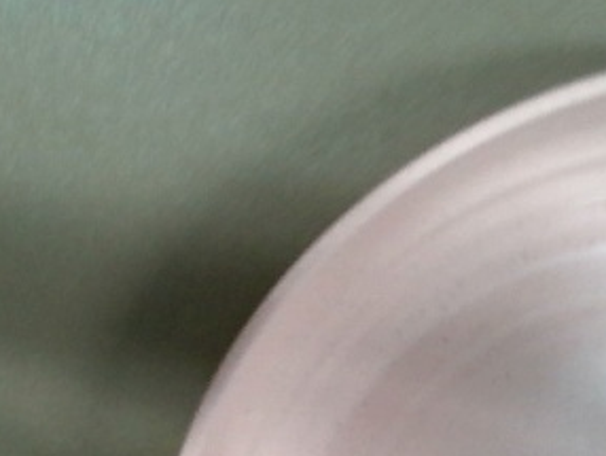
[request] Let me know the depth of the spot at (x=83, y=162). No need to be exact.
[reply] The spot at (x=83, y=162) sits about 15 centimeters away.
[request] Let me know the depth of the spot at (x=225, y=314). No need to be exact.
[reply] The spot at (x=225, y=314) sits about 15 centimeters away.
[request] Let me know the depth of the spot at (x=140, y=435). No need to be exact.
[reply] The spot at (x=140, y=435) sits about 15 centimeters away.
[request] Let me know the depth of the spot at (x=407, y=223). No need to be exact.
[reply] The spot at (x=407, y=223) sits about 15 centimeters away.
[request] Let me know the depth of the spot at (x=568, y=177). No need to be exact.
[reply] The spot at (x=568, y=177) sits about 15 centimeters away.
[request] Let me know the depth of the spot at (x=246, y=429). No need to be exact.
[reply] The spot at (x=246, y=429) sits about 15 centimeters away.
